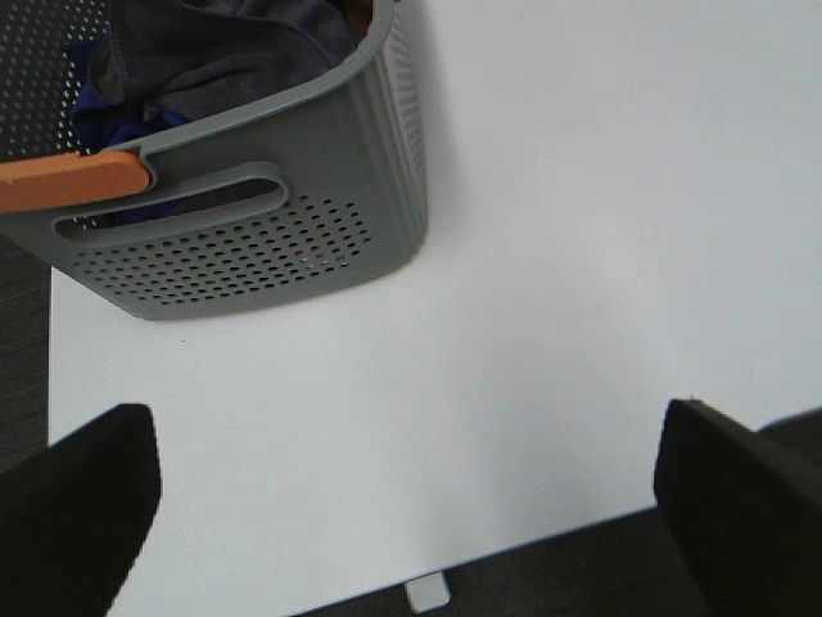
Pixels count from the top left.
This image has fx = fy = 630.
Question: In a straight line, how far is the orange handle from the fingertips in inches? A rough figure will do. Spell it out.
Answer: Nine inches.

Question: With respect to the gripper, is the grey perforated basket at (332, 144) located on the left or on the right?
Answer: Left.

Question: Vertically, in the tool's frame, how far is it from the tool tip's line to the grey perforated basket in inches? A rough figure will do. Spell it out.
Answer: One inch up.

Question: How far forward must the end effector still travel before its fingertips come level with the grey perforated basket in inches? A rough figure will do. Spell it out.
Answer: Eight inches.

